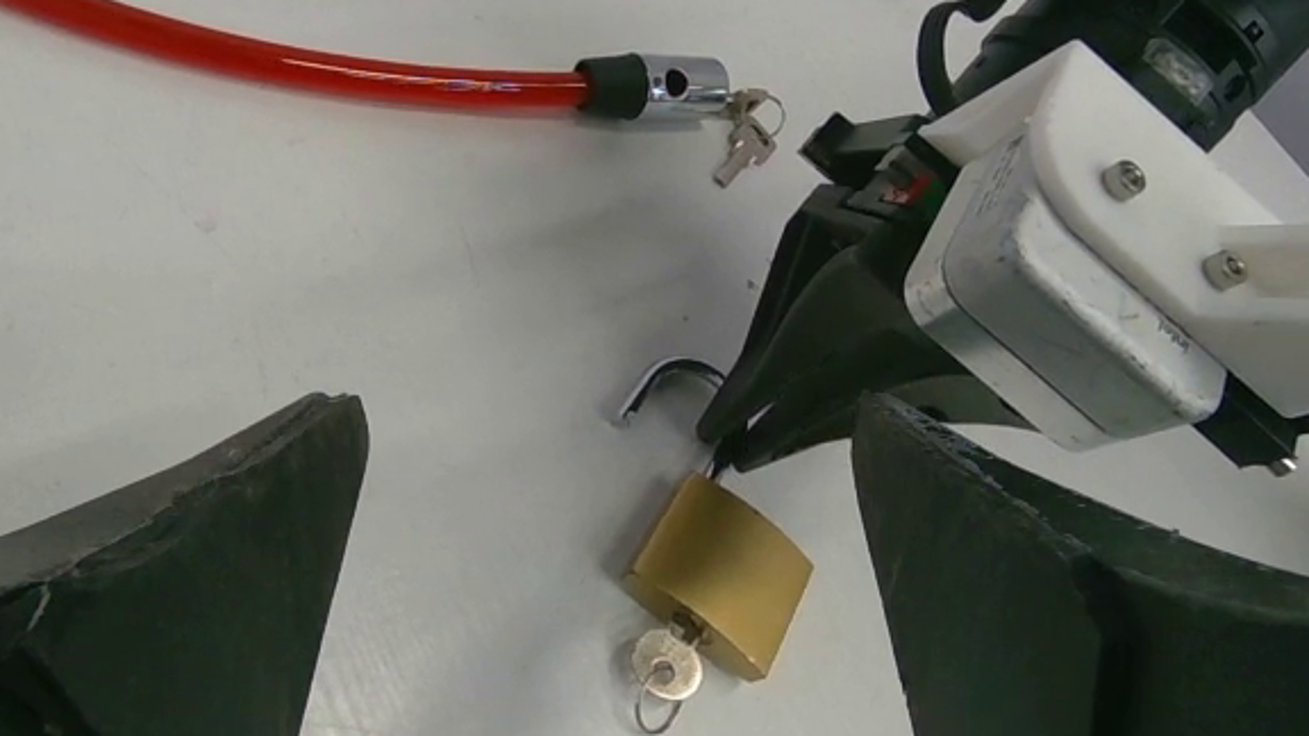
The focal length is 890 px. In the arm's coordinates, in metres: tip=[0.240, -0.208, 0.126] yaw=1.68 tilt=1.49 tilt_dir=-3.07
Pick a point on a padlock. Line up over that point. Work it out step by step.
Padlock: pixel (716, 569)
Going straight down, the gripper lands at: (434, 589)
Error right in the picture ≈ 0.075 m
Error up in the picture ≈ 0.011 m
Picture right, in the arm's axes = (cos(yaw), sin(yaw)) = (cos(1.68), sin(1.68)) = (-0.109, 0.994)
Picture up, in the arm's axes = (-sin(yaw), cos(yaw)) = (-0.994, -0.109)
Move = error right * picture right + error up * picture up = 0.075 * (-0.109, 0.994) + 0.011 * (-0.994, -0.109) = (-0.019, 0.073) m
Goal = tip + move = (0.240, -0.208) + (-0.019, 0.073) = (0.221, -0.135) m
Distance to move = sqrt((-0.019)^2 + 0.073^2) = 0.075 m
Lined up before moving (within 0.02 m)? 0.075 >= 0.02, so no
